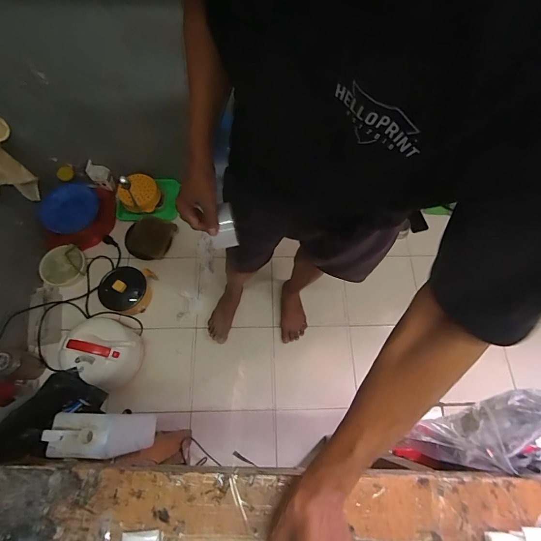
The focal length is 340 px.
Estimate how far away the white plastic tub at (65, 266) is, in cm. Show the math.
Edge pixels: (38, 266), (86, 266)
Real span ≈ 19.0 cm
Span in the image = 86 - 38 = 48 px
Distance = focal length · real span / span in the image = 340 · 19.0 / 48 = 134.6 cm
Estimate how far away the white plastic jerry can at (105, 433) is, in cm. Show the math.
Edge pixels: (41, 435), (155, 437)
Real span ≈ 18.8 cm
Span in the image = √((155 - 41)² + (437 - 435)²) = 114 px
Distance = focal length · real span / span in the image = 340 · 18.8 / 114 = 56.1 cm
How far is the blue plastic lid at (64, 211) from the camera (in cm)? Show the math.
Edge pixels: (38, 208), (99, 208)
Real span ≈ 25.4 cm
Span in the image = 99 - 38 = 61 px
Distance = focal length · real span / span in the image = 340 · 25.4 / 61 = 141.6 cm
